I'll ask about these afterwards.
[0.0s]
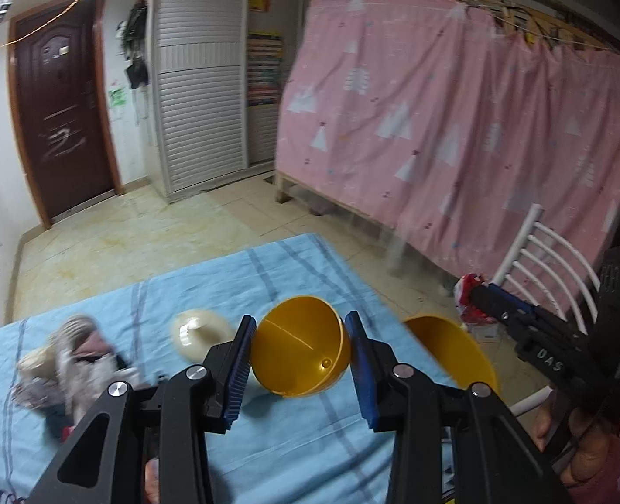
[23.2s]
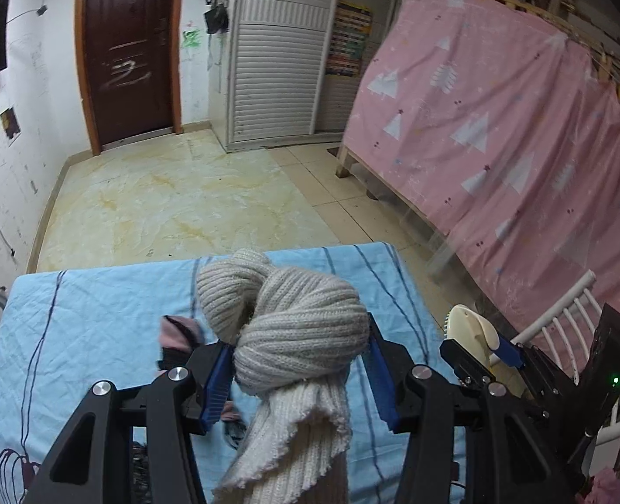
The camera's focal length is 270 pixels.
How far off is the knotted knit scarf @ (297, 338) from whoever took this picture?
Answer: About 78 millimetres
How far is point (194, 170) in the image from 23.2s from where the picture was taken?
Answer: About 1707 millimetres
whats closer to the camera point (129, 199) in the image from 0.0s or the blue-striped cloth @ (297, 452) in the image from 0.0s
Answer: The blue-striped cloth @ (297, 452) in the image from 0.0s
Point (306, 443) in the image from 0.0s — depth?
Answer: About 177 millimetres
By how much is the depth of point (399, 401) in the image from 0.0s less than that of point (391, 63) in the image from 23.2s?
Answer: 1180 millimetres
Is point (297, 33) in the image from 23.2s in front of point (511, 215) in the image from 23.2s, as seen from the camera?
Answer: Nope
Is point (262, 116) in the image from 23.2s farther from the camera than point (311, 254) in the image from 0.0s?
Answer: Yep
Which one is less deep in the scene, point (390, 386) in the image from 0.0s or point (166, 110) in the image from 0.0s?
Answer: Point (390, 386) in the image from 0.0s
